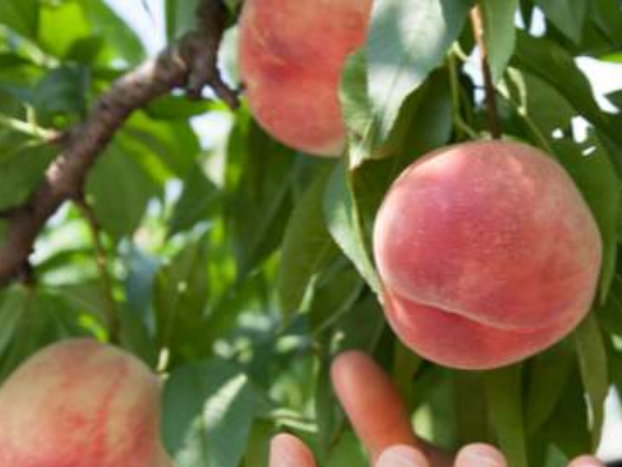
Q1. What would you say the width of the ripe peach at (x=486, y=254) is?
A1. 83 mm

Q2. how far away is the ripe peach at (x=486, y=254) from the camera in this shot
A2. 809 mm

